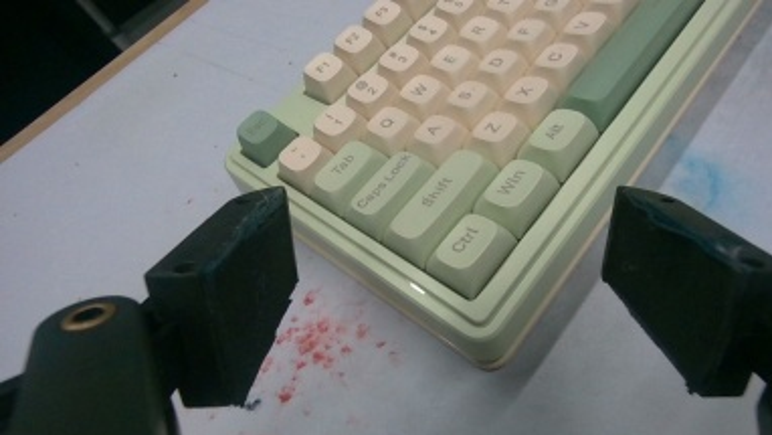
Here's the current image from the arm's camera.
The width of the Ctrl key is 2.2 cm.
